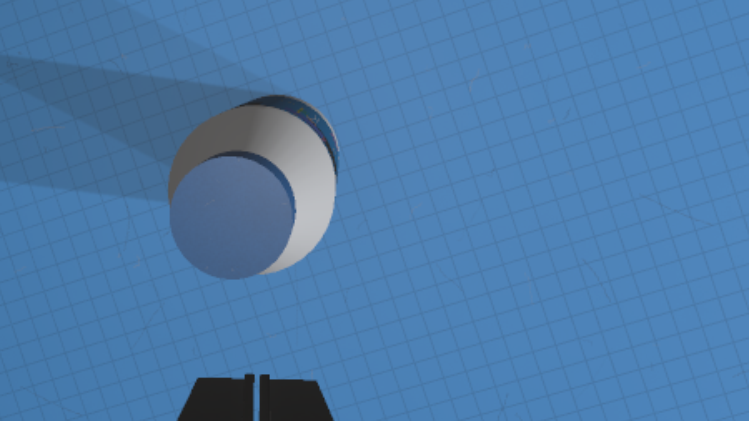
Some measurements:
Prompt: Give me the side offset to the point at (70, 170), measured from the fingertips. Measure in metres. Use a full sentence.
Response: The lateral move that lines the hand up with the point at (70, 170) is 0.079 metres to the left.

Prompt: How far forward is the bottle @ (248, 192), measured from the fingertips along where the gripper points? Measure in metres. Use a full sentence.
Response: The forward distance from the fingertips along the gripper's axis to the bottle @ (248, 192) is 0.093 metres.

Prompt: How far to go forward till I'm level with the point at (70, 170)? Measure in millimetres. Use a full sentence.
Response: Along where the gripper points, the separation between its tips and the point at (70, 170) is 234 millimetres.

